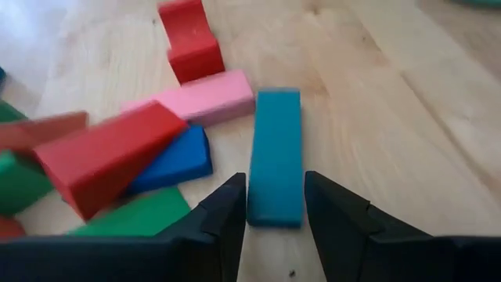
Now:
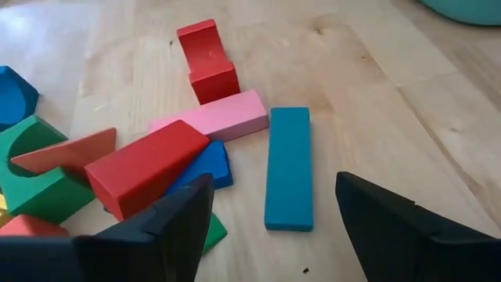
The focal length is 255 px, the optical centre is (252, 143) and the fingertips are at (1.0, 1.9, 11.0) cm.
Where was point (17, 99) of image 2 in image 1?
out of view
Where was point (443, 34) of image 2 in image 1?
[451, 17]
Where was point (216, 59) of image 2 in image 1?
[200, 38]
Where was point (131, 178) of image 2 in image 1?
[89, 164]
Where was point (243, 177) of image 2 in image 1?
[224, 166]
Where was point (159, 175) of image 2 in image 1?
[124, 161]
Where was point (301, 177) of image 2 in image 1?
[290, 166]
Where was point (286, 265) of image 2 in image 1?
[270, 265]
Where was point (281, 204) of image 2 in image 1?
[266, 198]
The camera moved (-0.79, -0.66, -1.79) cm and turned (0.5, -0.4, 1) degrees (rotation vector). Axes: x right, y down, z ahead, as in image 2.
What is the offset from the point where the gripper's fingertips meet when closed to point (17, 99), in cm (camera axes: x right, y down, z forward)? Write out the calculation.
In image 1: out of view, so can't triangulate
Depth ≈ 19.3 cm
Right of the camera ≈ -18.1 cm
Down from the camera ≈ -3.4 cm
From the fingertips = (right, down, depth) − fingertips = (-18.1, -3.4, 19.3) − (1.0, 1.9, 11.0) = (-19.1, -5.3, 8.3) cm
Between the fingers? no
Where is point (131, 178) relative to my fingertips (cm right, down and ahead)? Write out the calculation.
In image 1: (89, 164)
Lens distortion: small
Without the rotation = (89, 164) rotated by (-0.5, 0.4, -1) degrees = (92, 169)
Disparity in x = 92 − 131 = -39 px
Pixels from centre = 92 − 252 = -160 px
Depth = (focal length × move right − pixels from centre × move ahead) / disparity = (255 × (-0.79) − (-160) × (-1.79)) / (-39) = (-201.45 − 286.4) / (-39) = -487.85 / (-39) = 12.5 cm
Right of the camera = (x − centre x) × depth / focal length = (131 − 252) × 12.5 / 255 = -5.9 cm
Down from the camera = (y − centre y) × depth / focal length = (178 − 143) × 12.5 / 255 = 1.7 cm
From the fingertips = (right, down, depth) − fingertips = (-5.9, 1.7, 12.5) − (1.0, 1.9, 11.0) = (-6.9, -0.2, 1.5) cm
Between the fingers? no
